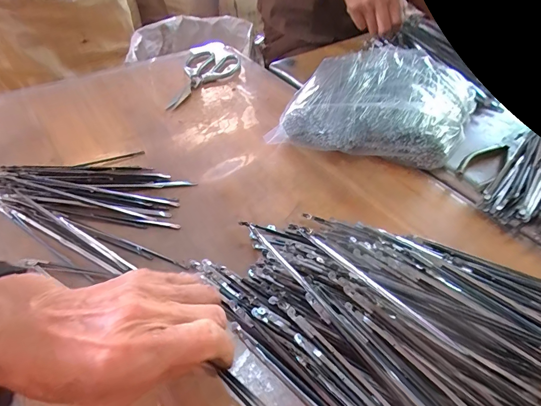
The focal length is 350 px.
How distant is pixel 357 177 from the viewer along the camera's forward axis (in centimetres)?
43.9

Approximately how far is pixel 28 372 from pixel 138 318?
62mm

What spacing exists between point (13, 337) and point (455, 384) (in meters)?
0.289

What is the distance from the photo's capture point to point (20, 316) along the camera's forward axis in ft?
0.640

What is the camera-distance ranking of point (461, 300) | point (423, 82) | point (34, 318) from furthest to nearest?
point (423, 82) > point (461, 300) > point (34, 318)

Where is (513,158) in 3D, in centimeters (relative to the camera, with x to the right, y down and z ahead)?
(30.7, -5.6, 43.7)

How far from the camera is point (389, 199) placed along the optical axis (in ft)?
1.378

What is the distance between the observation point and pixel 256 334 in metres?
0.281

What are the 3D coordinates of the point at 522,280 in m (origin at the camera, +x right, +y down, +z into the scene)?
(0.234, 0.072, 0.322)

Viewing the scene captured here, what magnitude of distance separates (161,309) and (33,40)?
2.526ft

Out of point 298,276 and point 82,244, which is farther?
point 82,244

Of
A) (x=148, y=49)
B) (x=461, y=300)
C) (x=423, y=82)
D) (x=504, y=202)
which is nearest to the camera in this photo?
(x=461, y=300)

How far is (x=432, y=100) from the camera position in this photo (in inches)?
17.99

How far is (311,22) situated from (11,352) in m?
0.839

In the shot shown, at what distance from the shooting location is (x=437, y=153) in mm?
421

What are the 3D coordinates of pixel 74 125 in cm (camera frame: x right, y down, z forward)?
(-27.9, -11.0, 49.2)

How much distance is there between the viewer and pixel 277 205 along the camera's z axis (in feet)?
1.304

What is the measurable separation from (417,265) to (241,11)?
1912 mm

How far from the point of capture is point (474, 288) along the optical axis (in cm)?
30.0

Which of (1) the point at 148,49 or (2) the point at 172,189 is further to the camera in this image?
(1) the point at 148,49

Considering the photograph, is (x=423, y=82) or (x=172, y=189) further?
(x=423, y=82)

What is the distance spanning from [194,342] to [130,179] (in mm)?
279

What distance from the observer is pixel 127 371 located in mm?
170
